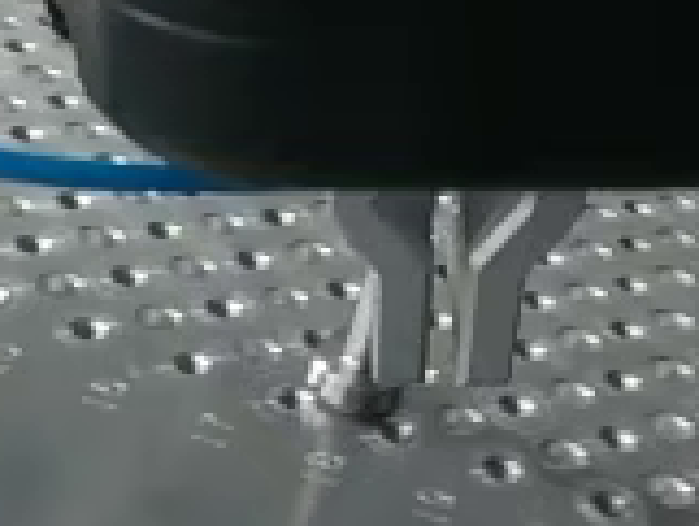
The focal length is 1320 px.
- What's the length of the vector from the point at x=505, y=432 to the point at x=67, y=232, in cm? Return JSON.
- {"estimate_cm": 9.6}
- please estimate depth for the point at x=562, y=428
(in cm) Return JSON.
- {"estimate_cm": 25.1}
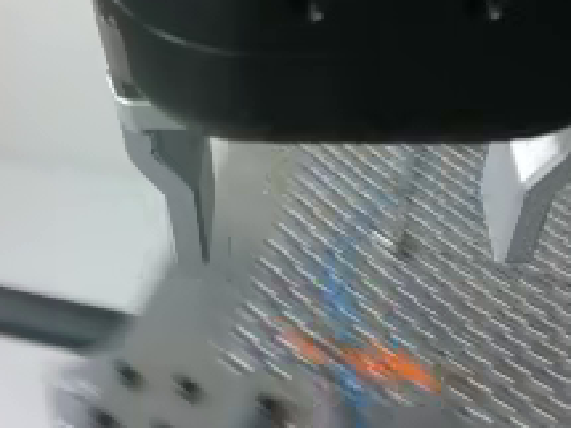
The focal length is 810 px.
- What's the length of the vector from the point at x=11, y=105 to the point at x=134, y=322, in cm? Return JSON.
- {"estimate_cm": 144.2}
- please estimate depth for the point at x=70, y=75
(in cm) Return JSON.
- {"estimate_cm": 167.3}
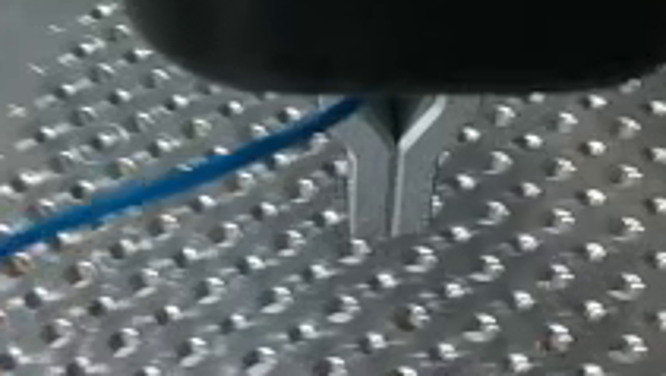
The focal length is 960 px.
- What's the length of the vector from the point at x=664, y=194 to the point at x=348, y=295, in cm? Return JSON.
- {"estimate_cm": 10.5}
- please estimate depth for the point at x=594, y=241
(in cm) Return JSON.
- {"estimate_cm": 29.2}
